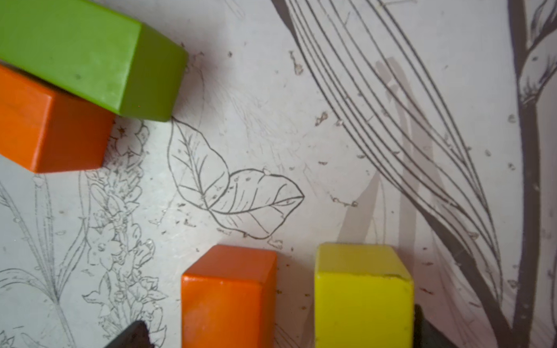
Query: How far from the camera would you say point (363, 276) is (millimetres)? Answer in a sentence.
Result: Point (363, 276) is at a depth of 81 mm.
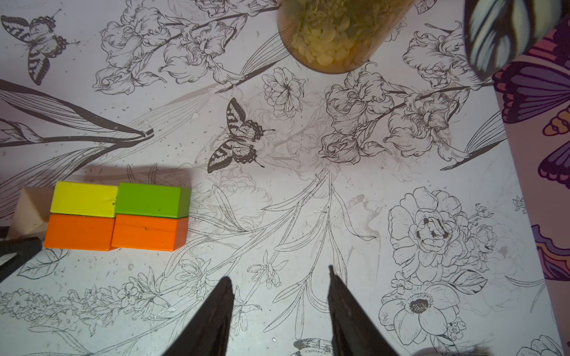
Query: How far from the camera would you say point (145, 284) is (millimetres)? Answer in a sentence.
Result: Point (145, 284) is at a depth of 219 mm.
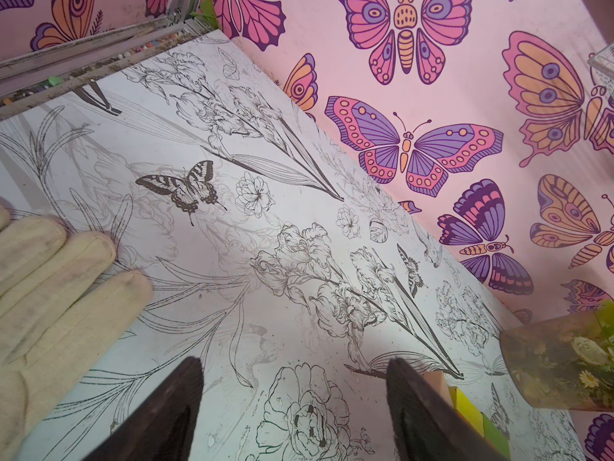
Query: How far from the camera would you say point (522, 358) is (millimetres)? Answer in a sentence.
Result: Point (522, 358) is at a depth of 549 mm.
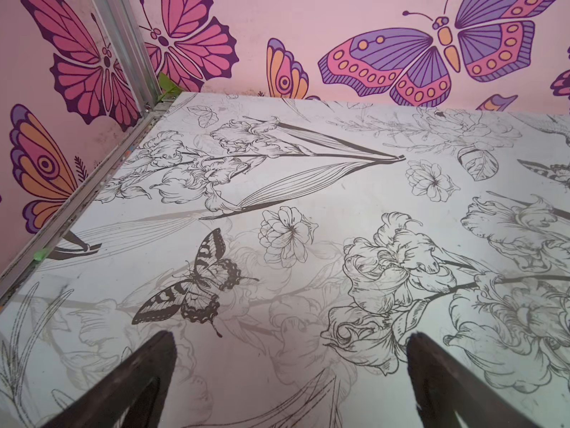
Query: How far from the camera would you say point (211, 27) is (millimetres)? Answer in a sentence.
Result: Point (211, 27) is at a depth of 363 mm.
